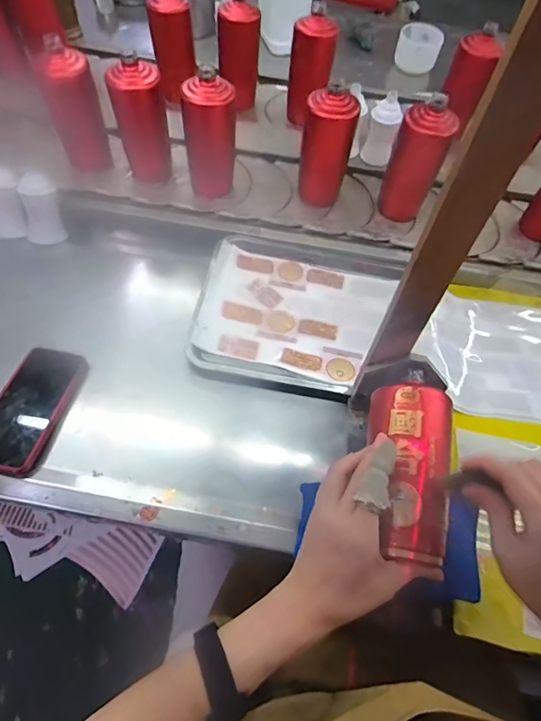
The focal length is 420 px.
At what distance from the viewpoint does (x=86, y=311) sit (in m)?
0.669

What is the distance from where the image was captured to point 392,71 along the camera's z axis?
1.144 m

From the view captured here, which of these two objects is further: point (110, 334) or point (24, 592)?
point (24, 592)

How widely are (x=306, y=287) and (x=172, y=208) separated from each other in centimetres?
29.0

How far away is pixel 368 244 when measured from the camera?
2.334 feet

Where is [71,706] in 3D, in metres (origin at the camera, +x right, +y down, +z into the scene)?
(-0.440, 0.765, 0.926)

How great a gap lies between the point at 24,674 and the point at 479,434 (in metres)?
1.099

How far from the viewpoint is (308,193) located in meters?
0.735

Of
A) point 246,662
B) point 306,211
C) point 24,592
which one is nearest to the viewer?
point 246,662

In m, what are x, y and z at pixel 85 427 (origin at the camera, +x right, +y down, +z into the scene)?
(-0.242, 0.087, 0.549)

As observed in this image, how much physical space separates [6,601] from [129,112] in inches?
43.63

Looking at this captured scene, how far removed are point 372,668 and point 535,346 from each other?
0.510 metres

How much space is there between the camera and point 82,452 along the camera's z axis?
52.2cm

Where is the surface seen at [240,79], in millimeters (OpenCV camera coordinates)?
(-62, -590, 882)

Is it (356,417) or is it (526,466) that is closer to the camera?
(526,466)

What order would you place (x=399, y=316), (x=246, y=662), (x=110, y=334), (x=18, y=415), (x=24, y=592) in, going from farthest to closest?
1. (x=24, y=592)
2. (x=110, y=334)
3. (x=18, y=415)
4. (x=399, y=316)
5. (x=246, y=662)

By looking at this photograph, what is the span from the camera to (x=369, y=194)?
0.790m

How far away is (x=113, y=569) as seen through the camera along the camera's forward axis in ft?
2.241

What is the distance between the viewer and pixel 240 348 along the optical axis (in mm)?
616

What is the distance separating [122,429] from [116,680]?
0.765 m

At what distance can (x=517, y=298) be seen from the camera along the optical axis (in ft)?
2.307

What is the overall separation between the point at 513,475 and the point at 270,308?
1.348 ft
